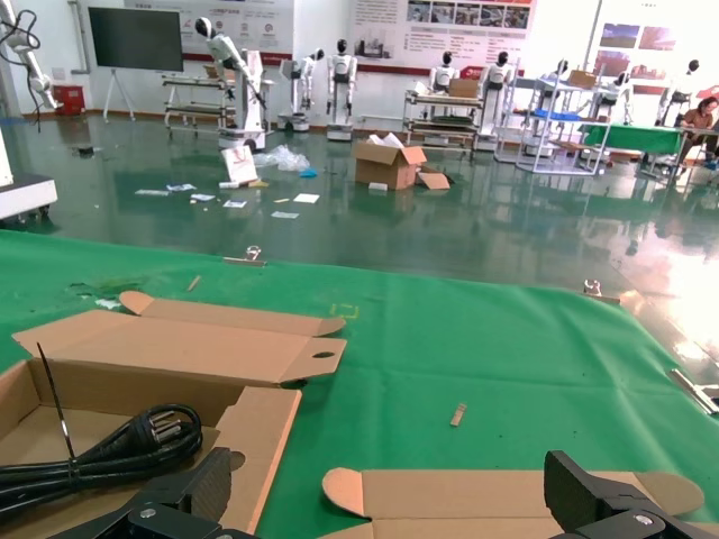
Of the spot at pixel (160,103) and the spot at pixel (197,456), the one nearer the lens is the spot at pixel (197,456).
The distance of the spot at pixel (647,93) from the spot at pixel (197,456) is about 6.3 meters.
The 3D distance between the spot at pixel (467,53) and the spot at pixel (654,403) comes to 5.9 meters.
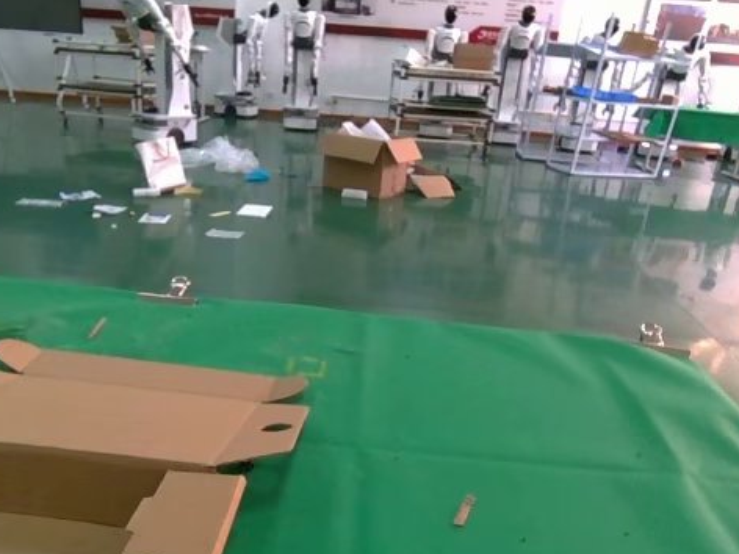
Of the spot at pixel (611,43) and the spot at pixel (512,227), the one nearer the lens is the spot at pixel (512,227).
The distance of the spot at pixel (107,345) from the spot at pixel (501,33) is about 5.6 meters.
The 3D distance between the spot at pixel (611,43) and the spot at pixel (512,227) comes to 2.2 meters.
